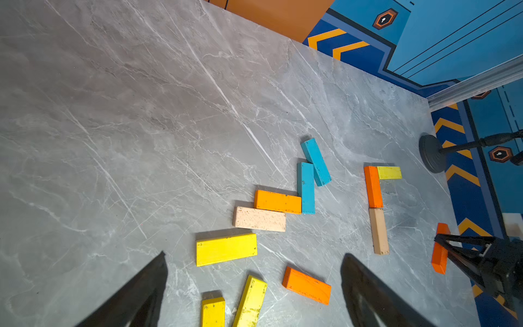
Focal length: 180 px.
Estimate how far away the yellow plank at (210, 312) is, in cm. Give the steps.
Physical size ≈ 3.0 cm
Endpoints: (201, 312), (224, 312)
Size in the image = 224 - 201 = 23 px
Distance from the camera = focal length · physical size / size in the image = 180 · 3.0 / 23 = 23.5 cm
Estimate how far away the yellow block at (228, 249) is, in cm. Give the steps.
Physical size ≈ 8.7 cm
Endpoints: (196, 254), (256, 245)
Size in the image = √((256 - 196)² + (254 - 245)²) = 61 px
Distance from the camera = focal length · physical size / size in the image = 180 · 8.7 / 61 = 25.7 cm
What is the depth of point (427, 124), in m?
0.610
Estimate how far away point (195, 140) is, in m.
0.291
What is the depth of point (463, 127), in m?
0.606
